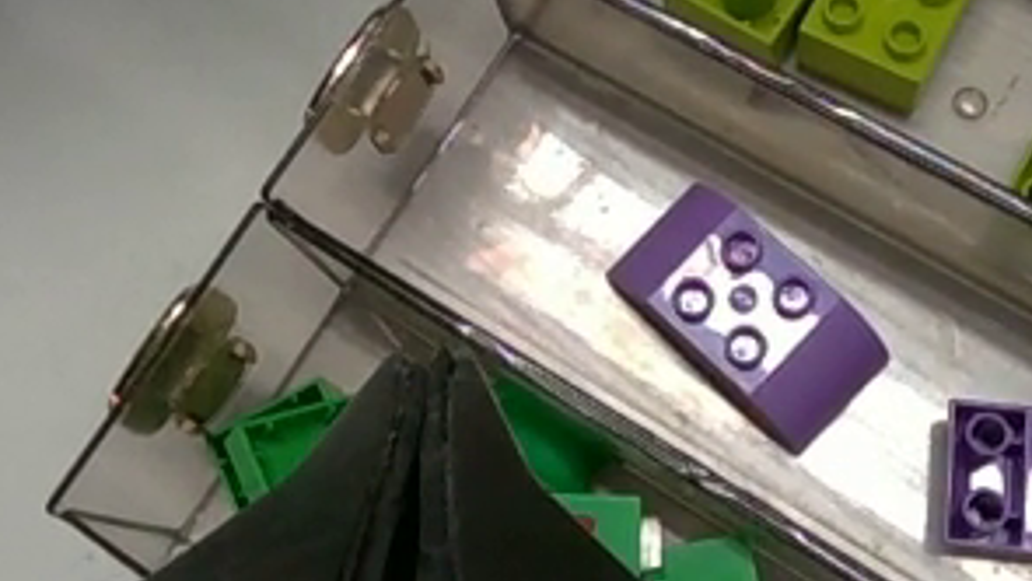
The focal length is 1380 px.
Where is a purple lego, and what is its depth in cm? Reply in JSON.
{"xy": [722, 288], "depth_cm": 31.8}
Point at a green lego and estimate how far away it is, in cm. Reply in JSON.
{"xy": [886, 8], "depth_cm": 32.9}
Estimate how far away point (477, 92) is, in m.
0.364
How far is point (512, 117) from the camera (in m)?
0.361
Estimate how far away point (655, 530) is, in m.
0.298
